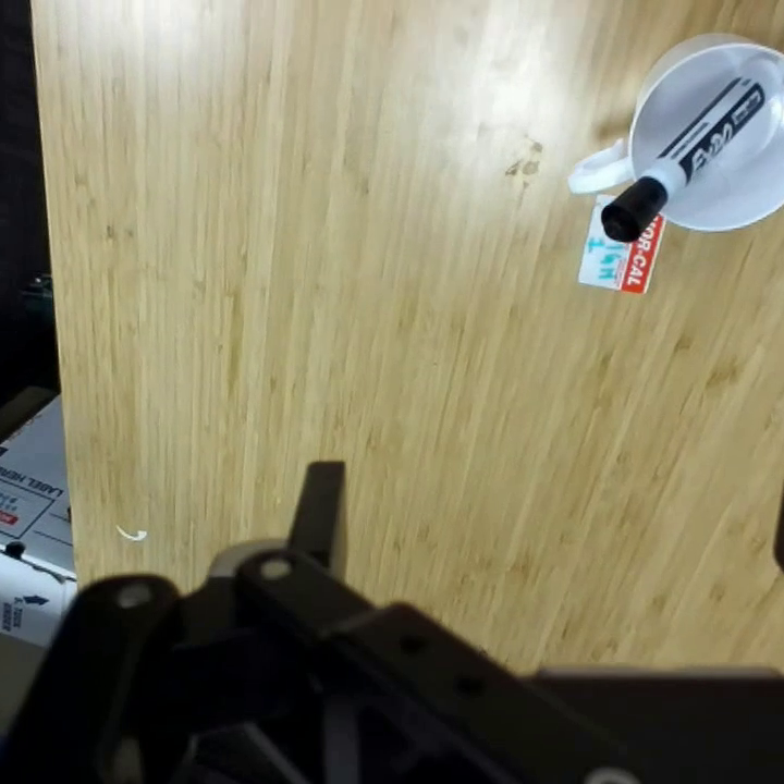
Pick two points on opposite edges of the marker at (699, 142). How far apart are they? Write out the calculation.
Physical span ≈ 9.4 cm
Edges: (608, 236), (773, 67)
Span in pixels = √((773 - 608)² + (236 - 67)²) = 236 px
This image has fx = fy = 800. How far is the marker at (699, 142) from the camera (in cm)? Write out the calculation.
Distance from the camera = focal length × physical span / span in pixels = 800 × 9.4 / 236 = 31.9 cm
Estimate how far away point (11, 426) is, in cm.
126.1
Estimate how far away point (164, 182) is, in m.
0.47
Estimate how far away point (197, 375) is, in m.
0.54
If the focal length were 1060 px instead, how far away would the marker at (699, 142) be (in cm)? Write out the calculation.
Distance from the camera = focal length × physical span / span in pixels = 1060 × 9.4 / 236 = 42.2 cm
